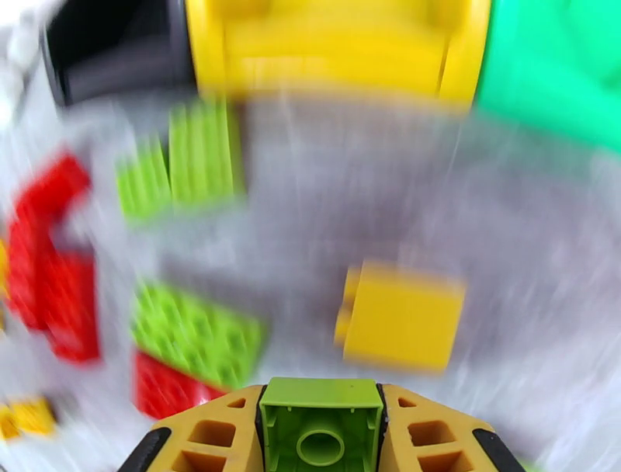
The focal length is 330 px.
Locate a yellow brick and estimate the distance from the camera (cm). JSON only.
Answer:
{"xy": [404, 314], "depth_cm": 10.9}

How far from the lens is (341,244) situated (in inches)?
5.73

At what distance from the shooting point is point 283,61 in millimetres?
121

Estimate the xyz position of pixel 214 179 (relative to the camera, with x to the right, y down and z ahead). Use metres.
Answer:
(-0.045, -0.025, 0.136)

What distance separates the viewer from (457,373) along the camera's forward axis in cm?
13.2

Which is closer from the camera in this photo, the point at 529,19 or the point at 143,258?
the point at 529,19

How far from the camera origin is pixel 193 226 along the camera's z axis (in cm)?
15.6

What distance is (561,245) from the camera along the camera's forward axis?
13.1 cm

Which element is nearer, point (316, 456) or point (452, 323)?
point (316, 456)

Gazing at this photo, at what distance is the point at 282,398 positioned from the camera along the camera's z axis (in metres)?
0.069

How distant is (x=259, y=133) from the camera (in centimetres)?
15.7

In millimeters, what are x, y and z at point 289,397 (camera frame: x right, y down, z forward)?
(-7, 37, 69)

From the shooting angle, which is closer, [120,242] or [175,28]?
[175,28]

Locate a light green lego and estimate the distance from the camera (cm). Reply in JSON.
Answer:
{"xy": [320, 414], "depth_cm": 6.9}

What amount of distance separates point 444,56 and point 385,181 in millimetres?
64

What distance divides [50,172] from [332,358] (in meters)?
0.189

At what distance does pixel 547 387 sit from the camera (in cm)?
12.3

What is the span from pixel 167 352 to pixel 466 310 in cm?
13.7

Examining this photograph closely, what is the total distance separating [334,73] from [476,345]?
0.134 meters
